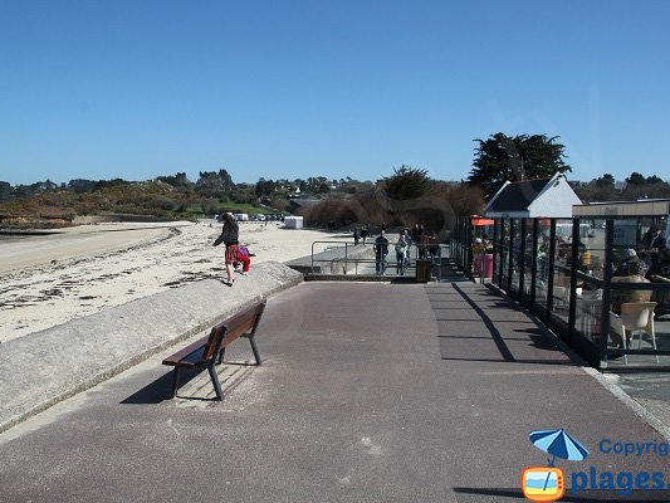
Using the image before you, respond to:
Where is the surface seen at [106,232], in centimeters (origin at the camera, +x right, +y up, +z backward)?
(-2634, 224, -7533)

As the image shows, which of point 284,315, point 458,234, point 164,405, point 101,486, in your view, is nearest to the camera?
point 101,486

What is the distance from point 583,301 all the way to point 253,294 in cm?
660

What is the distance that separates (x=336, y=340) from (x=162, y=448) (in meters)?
4.42

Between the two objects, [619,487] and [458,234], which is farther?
[458,234]

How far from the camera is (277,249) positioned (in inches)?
1471

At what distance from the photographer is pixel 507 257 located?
14.4m

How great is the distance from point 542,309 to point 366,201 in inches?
1986

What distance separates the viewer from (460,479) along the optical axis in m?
4.42

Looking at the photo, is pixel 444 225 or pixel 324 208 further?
pixel 324 208

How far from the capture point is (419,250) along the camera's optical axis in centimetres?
2257

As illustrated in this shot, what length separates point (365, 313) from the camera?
1162 cm

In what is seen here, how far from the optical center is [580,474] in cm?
452

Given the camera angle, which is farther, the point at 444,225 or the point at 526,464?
the point at 444,225

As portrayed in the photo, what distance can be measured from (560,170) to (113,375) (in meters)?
79.8

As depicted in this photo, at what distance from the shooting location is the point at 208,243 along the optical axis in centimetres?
4614

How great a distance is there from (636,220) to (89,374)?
23.2 feet

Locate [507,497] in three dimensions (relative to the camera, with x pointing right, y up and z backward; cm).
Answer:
(109, -155, -417)

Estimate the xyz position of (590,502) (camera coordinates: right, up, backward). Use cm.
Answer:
(159, -156, -413)

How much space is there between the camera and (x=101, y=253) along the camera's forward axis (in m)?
40.4

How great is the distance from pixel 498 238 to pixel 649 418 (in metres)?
10.1

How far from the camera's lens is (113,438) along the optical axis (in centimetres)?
519

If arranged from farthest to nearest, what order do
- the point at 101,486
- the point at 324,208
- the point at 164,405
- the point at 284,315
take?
the point at 324,208, the point at 284,315, the point at 164,405, the point at 101,486
